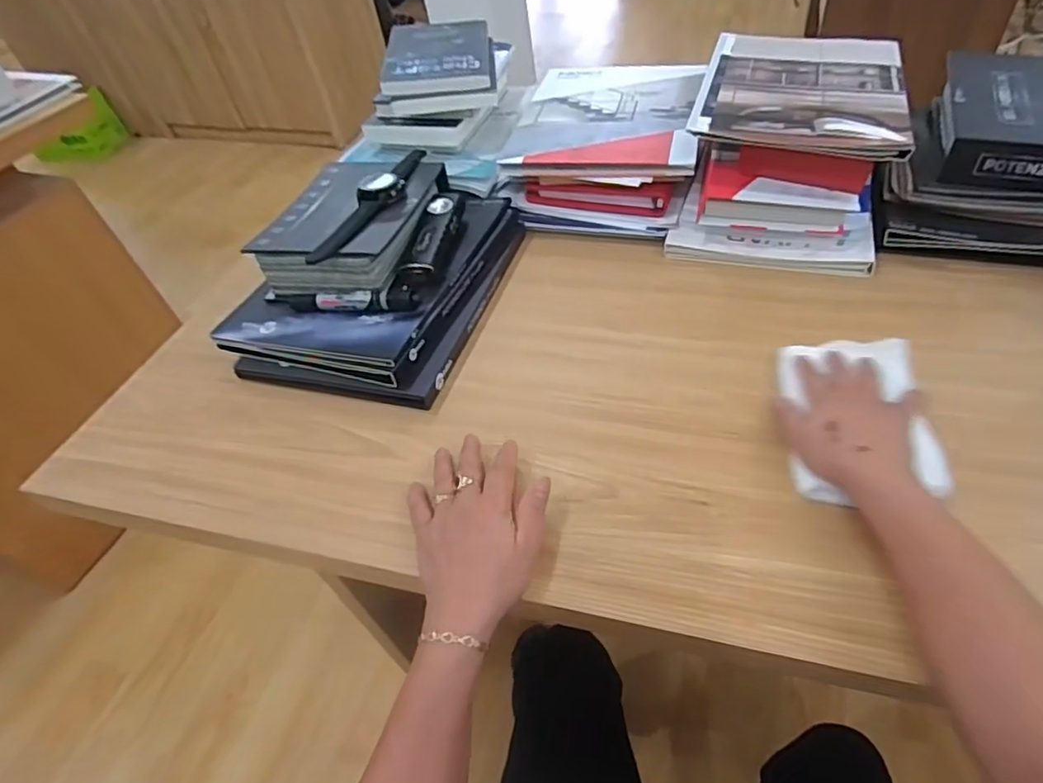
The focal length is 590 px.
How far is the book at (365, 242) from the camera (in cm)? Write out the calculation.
Edges: (279, 296), (425, 156)
True size ≈ 21.8 cm
Apparent size = sqrt((425 - 279)^2 + (296 - 156)^2) = 202 px
Distance from the camera = focal length * true size / apparent size = 590 * 21.8 / 202 = 63.7 cm
